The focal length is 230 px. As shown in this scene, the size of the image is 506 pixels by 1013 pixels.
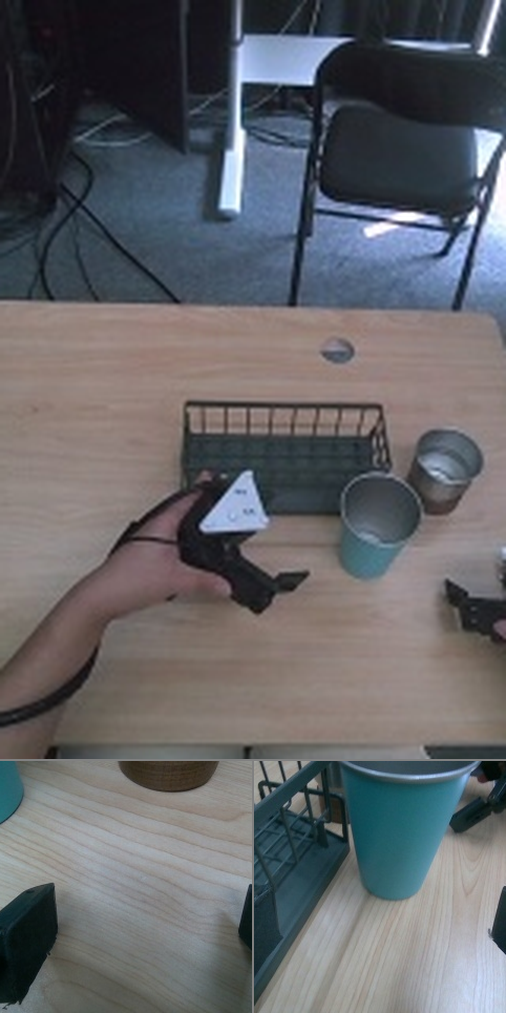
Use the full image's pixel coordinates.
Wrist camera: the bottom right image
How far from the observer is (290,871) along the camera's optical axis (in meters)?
0.190

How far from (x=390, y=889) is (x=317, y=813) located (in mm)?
157

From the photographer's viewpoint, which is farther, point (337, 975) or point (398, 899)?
point (398, 899)

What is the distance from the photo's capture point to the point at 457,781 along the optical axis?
0.118 metres

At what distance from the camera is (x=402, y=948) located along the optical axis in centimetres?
17.3

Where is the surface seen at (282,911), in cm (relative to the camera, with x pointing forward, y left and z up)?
(16.8, 7.4, -1.9)

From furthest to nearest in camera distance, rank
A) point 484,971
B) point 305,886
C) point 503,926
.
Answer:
1. point 305,886
2. point 484,971
3. point 503,926

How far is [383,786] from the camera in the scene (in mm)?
114

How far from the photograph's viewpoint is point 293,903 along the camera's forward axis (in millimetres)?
174

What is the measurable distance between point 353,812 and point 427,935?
10.7 centimetres

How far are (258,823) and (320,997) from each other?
0.114 metres

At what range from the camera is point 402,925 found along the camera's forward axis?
0.609 ft

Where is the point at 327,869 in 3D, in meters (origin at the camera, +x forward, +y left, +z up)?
(0.202, 0.047, 0.016)

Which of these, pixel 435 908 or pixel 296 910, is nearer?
pixel 296 910

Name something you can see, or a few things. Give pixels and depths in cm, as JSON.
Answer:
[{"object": "teal cup", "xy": [404, 828], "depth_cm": 13.4}]

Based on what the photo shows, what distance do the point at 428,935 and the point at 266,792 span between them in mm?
303

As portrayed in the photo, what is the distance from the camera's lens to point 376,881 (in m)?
0.183

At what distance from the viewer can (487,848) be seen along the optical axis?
0.250 metres
